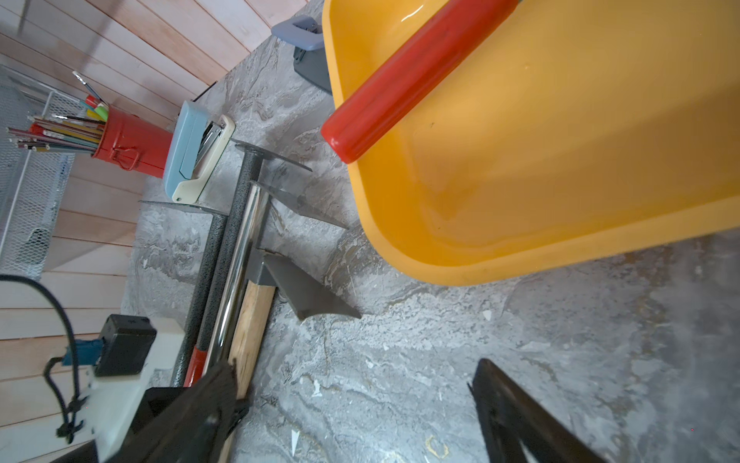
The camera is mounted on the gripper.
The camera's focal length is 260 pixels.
Distance from the claw tips to the red handle at (453, 32) is estimated at 0.15 m.
The photo places the long pale wooden handle at (258, 298) at a depth of 0.26 m.
